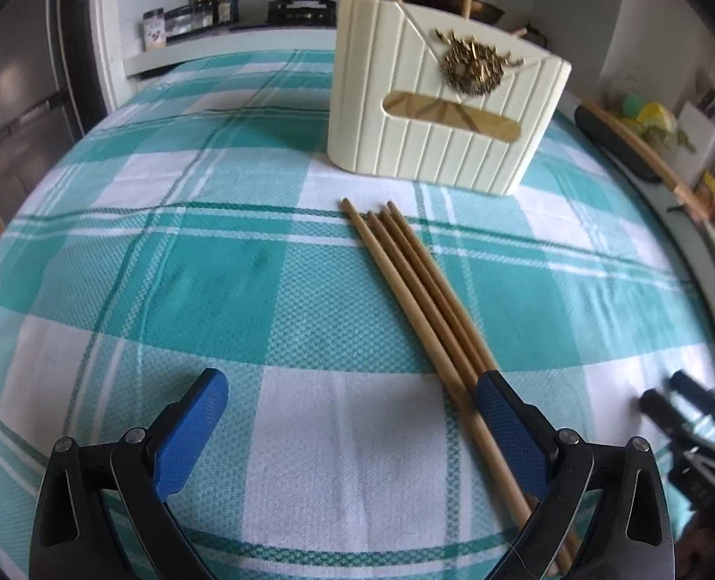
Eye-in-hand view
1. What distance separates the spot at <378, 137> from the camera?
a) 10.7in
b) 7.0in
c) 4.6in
b) 7.0in
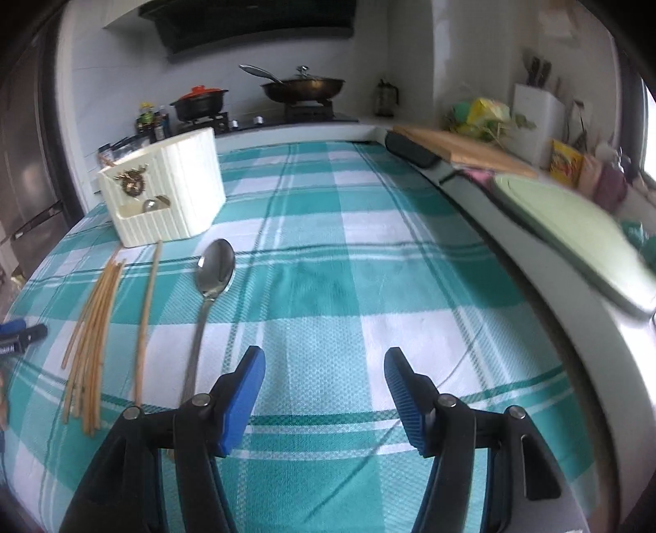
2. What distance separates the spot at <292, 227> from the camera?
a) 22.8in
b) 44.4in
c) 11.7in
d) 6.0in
c) 11.7in
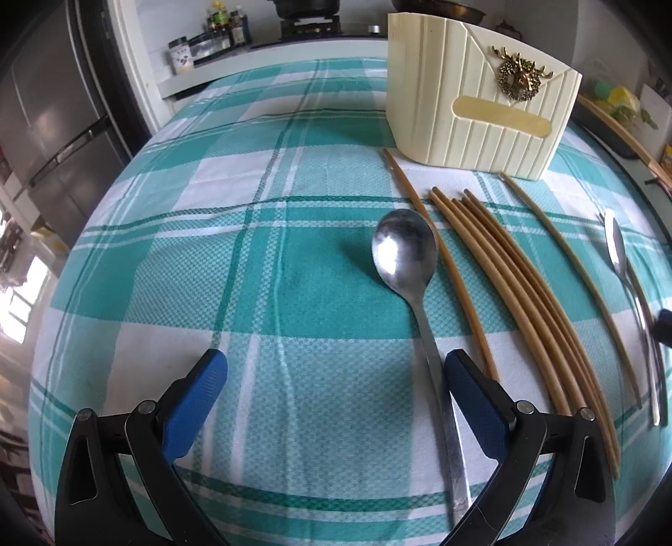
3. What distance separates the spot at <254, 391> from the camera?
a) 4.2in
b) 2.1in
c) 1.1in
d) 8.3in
a) 4.2in
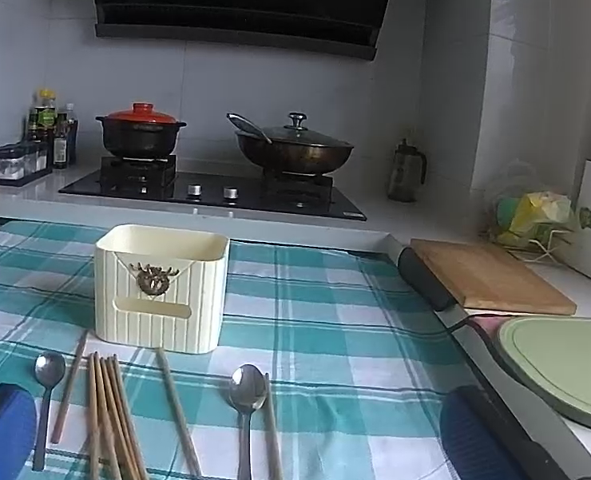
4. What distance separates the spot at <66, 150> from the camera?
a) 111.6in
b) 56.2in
b) 56.2in
